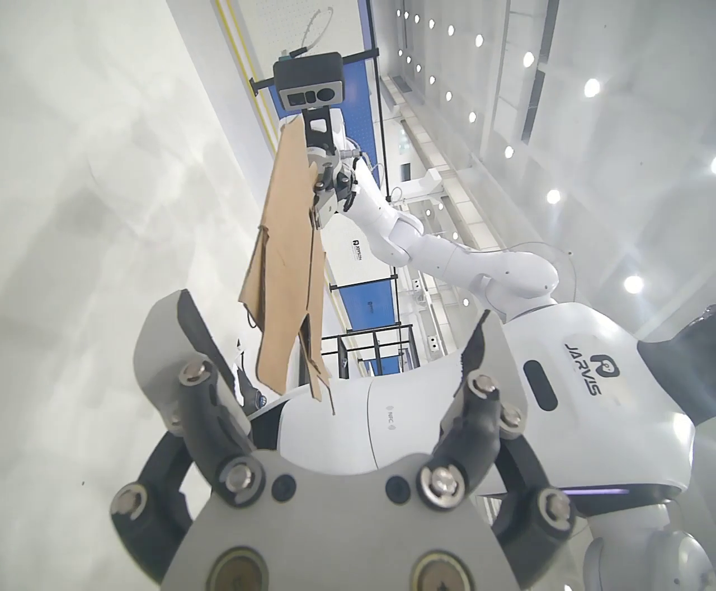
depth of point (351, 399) 0.499 meters
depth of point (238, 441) 0.069 meters
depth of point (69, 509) 0.170 meters
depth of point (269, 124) 2.768 meters
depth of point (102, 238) 0.238 meters
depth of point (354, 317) 4.629 meters
